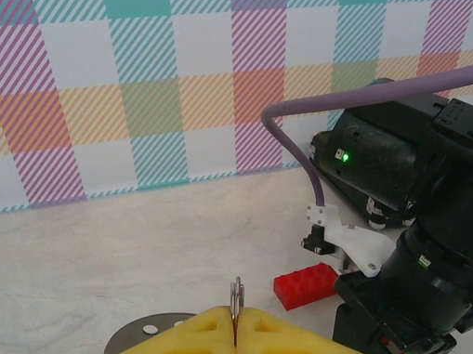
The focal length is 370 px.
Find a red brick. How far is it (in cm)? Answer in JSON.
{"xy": [307, 285], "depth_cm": 38.3}
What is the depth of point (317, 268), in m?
0.403
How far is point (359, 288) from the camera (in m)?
0.250
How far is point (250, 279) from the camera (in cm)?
41.9
